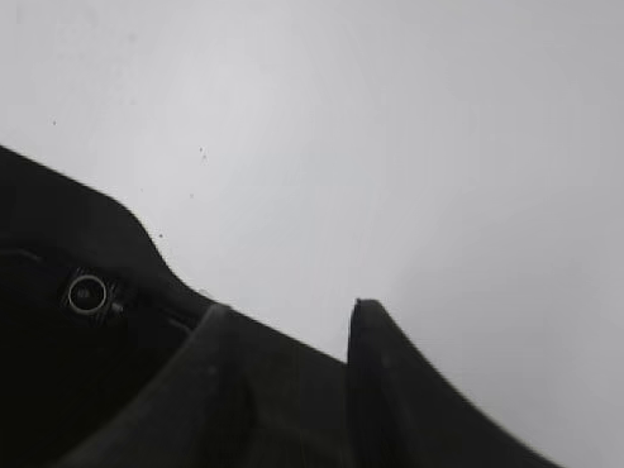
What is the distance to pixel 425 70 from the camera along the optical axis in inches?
12.31

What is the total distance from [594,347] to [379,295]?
107 millimetres

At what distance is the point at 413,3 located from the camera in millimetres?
314

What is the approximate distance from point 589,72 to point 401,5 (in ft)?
0.328

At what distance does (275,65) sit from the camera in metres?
0.311

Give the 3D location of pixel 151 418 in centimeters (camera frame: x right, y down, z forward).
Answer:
(-2.1, 2.4, 8.0)

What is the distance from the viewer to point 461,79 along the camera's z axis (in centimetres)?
31.3

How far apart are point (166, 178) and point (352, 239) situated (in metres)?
0.097

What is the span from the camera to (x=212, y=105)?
12.16 inches

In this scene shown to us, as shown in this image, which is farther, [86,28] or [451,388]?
[86,28]

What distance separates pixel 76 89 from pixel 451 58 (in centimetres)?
18.8

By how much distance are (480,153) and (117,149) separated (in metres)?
0.181

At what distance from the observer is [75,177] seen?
30.5 centimetres

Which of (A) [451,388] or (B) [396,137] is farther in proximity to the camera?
(B) [396,137]

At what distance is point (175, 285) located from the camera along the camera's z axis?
0.306 m

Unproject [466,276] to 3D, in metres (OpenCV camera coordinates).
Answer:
(0.076, 0.021, 0.308)

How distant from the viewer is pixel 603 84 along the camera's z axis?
315 millimetres

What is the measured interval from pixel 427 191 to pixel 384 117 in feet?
0.142

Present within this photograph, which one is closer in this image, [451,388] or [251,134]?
[451,388]

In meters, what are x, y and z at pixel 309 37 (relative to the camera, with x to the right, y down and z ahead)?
(-0.001, -0.099, 0.312)

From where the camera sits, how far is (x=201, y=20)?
31.0 centimetres
